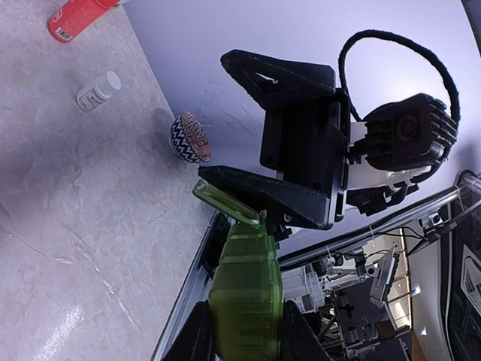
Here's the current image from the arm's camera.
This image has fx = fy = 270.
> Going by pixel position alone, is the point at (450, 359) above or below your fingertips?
In the image, the point at (450, 359) is below the fingertips.
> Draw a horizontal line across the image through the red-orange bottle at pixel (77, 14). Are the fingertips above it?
No.
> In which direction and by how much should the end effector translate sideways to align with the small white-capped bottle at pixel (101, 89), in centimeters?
To be in line with the small white-capped bottle at pixel (101, 89), the fingertips should slide 17.7 centimeters to the left.
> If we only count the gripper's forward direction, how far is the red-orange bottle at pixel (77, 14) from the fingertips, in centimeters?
The red-orange bottle at pixel (77, 14) lies ahead of the gripper tips, along the gripper axis, by 26.7 centimeters.
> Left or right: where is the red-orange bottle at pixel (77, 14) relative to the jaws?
The red-orange bottle at pixel (77, 14) is positioned to the gripper's left.
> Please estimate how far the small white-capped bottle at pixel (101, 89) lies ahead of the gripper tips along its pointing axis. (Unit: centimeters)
In the pointing direction, the distance still to close between the jaws and the small white-capped bottle at pixel (101, 89) is 25.0 centimeters.
